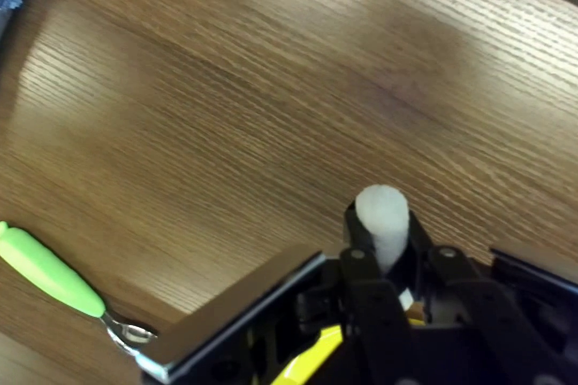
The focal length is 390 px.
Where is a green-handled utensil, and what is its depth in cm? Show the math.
Location: (57, 277)
Endpoints: (57, 300), (78, 274)
Apparent size = √((78 − 57)² + (300 − 274)²) = 33 px
Real size ≈ 2.1 cm
Distance = focal length × real size / apparent size = 390 × 2.1 / 33 = 24.8 cm
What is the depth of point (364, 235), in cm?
14.7
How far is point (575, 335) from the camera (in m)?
0.106
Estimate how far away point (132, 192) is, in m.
0.255
